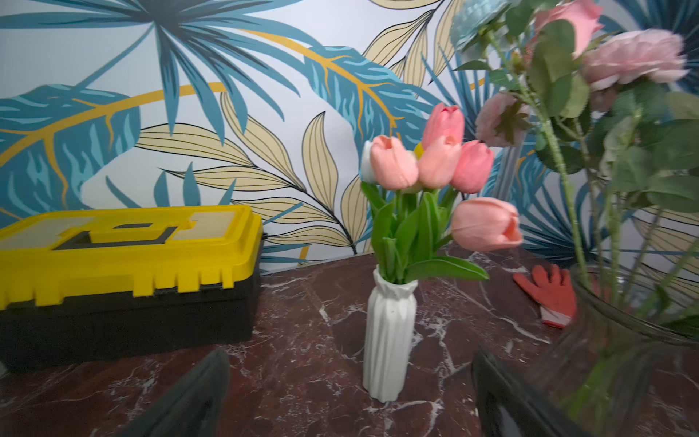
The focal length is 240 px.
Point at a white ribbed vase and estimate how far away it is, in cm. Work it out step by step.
Pixel: (391, 308)
Endpoints: (366, 332), (412, 338)
Size in pixels = √((412 − 366)² + (338 − 332)²) = 46 px
Real size ≈ 5.7 cm
Depth = focal length × real size / size in pixels = 240 × 5.7 / 46 = 29.7 cm
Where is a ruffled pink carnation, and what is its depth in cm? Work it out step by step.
Pixel: (637, 53)
Endpoints: (631, 31), (636, 78)
Size in pixels = √((636 − 631)² + (78 − 31)²) = 47 px
Real size ≈ 4.5 cm
Depth = focal length × real size / size in pixels = 240 × 4.5 / 47 = 23.0 cm
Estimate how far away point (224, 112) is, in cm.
47.2
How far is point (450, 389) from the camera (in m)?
0.361
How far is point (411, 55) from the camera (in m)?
0.582
